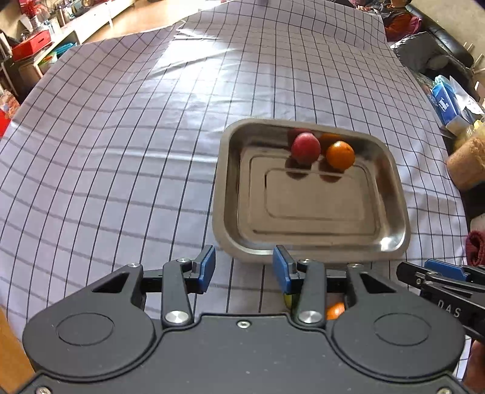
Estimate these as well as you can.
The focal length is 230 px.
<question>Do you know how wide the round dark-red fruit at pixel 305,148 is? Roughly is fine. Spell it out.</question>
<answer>four centimetres</answer>
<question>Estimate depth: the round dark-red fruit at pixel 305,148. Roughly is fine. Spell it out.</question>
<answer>twenty-eight centimetres</answer>
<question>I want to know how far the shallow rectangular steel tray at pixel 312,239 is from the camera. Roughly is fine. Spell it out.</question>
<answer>twenty-six centimetres</answer>
